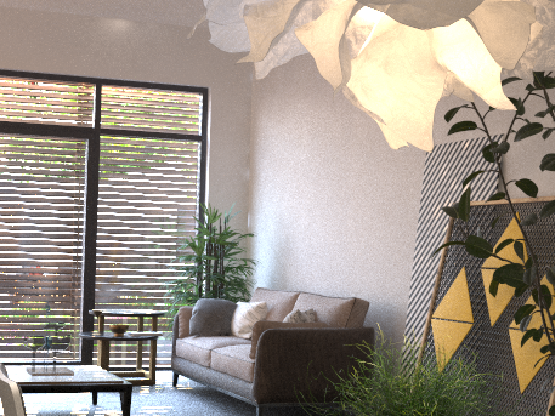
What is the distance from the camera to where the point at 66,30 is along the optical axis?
10.5 m

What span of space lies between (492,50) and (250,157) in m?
8.98

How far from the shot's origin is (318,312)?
8.22 meters

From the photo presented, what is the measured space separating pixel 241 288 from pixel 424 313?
3.96m

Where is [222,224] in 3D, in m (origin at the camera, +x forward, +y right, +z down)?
(11.02, -0.56, 0.18)

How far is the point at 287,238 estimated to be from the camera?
1009cm

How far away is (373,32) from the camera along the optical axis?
7.87ft

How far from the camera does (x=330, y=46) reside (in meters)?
2.29

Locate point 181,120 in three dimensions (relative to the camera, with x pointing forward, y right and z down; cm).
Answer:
(1108, -99, -89)

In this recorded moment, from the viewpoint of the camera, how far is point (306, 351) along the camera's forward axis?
25.2 feet

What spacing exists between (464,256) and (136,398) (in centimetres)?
323

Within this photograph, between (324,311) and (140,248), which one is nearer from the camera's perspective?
(324,311)

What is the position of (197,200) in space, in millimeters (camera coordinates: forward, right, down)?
(11102, -829, -73)

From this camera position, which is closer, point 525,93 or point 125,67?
point 525,93

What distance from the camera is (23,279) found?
10437 mm

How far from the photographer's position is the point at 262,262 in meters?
10.7

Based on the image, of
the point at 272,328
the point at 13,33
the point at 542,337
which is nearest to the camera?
the point at 542,337

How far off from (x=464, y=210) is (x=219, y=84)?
5.47m

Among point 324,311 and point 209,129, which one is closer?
point 324,311

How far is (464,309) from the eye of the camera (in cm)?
670

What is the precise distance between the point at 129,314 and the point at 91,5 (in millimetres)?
2837

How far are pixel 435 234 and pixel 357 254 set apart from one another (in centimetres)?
137

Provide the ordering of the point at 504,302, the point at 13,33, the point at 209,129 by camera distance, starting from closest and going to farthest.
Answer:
the point at 504,302
the point at 13,33
the point at 209,129
